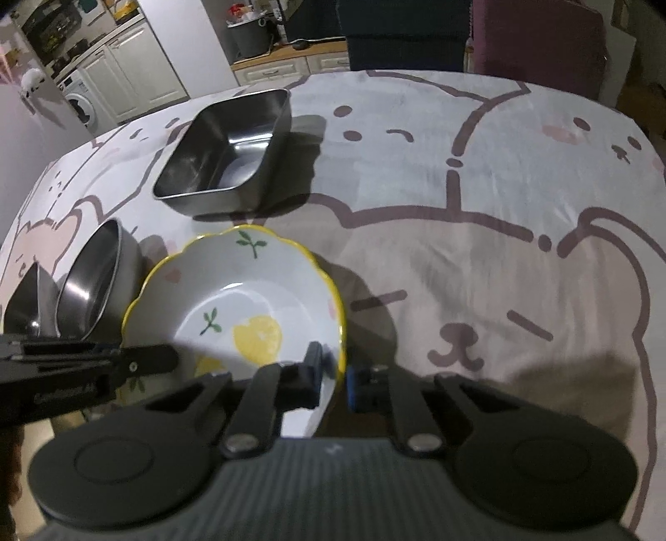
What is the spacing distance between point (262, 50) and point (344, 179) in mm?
1961

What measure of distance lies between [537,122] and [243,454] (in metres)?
0.36

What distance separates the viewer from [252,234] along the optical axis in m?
0.17

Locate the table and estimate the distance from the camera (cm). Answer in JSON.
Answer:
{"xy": [499, 187], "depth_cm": 21.4}

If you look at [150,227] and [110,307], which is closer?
[110,307]

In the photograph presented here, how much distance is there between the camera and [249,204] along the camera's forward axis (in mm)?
228

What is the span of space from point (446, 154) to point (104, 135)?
2.024 feet

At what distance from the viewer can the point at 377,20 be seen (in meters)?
0.65

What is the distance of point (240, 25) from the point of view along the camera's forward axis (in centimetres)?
133.0

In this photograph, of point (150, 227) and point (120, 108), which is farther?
point (120, 108)

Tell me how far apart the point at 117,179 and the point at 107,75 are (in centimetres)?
247.9

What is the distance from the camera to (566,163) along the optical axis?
0.21m

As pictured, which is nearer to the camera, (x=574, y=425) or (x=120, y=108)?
(x=574, y=425)

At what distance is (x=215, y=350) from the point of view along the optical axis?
181 mm

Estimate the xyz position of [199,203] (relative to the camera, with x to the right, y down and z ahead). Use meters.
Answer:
(-0.106, -0.063, 0.224)

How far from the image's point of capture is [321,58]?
1525mm

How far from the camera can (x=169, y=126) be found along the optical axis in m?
0.36

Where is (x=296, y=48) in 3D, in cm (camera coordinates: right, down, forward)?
(-22.4, -144.6, 150.1)
